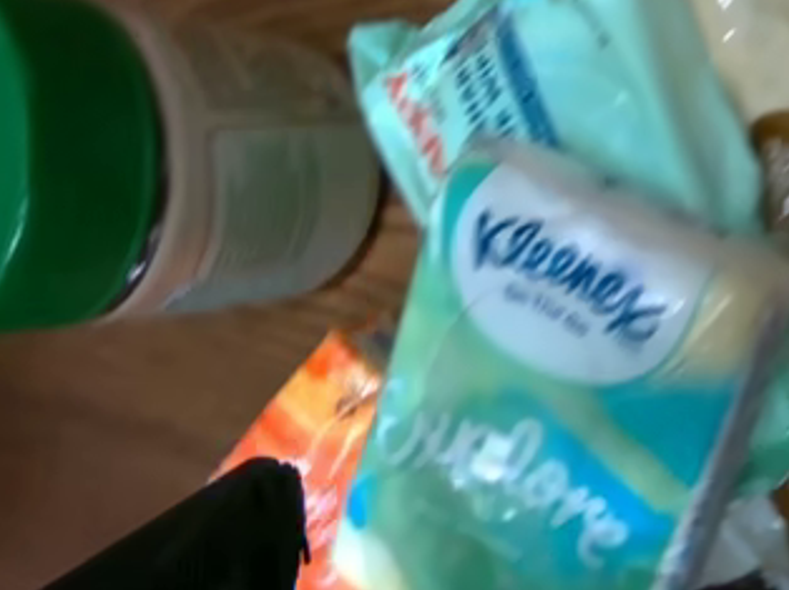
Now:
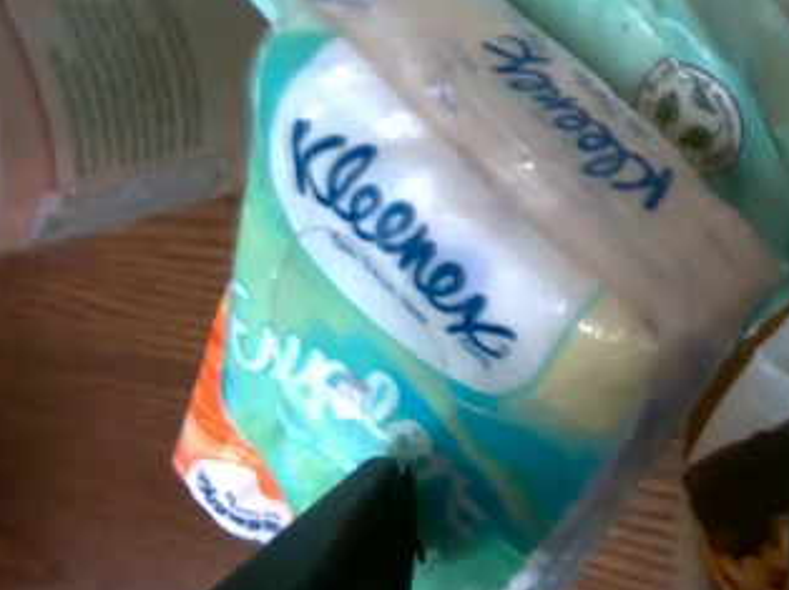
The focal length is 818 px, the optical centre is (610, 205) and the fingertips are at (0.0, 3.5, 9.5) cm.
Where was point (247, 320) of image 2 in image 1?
[399, 411]
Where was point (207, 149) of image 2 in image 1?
[301, 263]
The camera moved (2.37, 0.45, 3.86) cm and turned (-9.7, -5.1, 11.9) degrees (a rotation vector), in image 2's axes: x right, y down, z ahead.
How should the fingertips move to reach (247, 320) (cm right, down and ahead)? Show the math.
Match in image 1: (399, 411)
Lens distortion: small
Corrected for the turn = (399, 411) rotated by (9.7, 5.1, -11.9) degrees = (511, 297)
Disparity in x = 511 - 247 = 264 px
Pixels from centre = 511 - 610 = -99 px
Depth = (focal length × move right - pixels from centre × move ahead) / disparity = (818 × 2.37 - (-99) × 3.86) / 264 = (1938.66 - (-382.14)) / 264 = 2320.8 / 264 = 8.8 cm
Right of the camera = (x - centre x) × depth / focal length = (247 - 610) × 8.8 / 818 = -3.9 cm
Down from the camera = (y - centre y) × depth / focal length = (320 - 205) × 8.8 / 818 = 1.2 cm
From the fingertips = (right, down, depth) - fingertips = (-3.9, 1.2, 8.8) - (0.0, 3.5, 9.5) = (-3.9, -2.3, -0.7) cm
Is that point where the fingertips would close? no
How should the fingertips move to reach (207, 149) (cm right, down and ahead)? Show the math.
Match in image 1: (301, 263)
Lens distortion: small
Corrected for the turn = (301, 263) rotated by (9.7, 5.1, -11.9) degrees = (386, 179)
Disparity in x = 386 - 207 = 179 px
Pixels from centre = 386 - 610 = -224 px
Depth = (focal length × move right - pixels from centre × move ahead) / disparity = (818 × 2.37 - (-224) × 3.86) / 179 = (1938.66 - (-864.64)) / 179 = 2803.3 / 179 = 15.7 cm
Right of the camera = (x - centre x) × depth / focal length = (207 - 610) × 15.7 / 818 = -7.7 cm
Down from the camera = (y - centre y) × depth / focal length = (149 - 205) × 15.7 / 818 = -1.1 cm
From the fingertips = (right, down, depth) - fingertips = (-7.7, -1.1, 15.7) - (0.0, 3.5, 9.5) = (-7.7, -4.6, 6.2) cm
Is that point where the fingertips would close? no
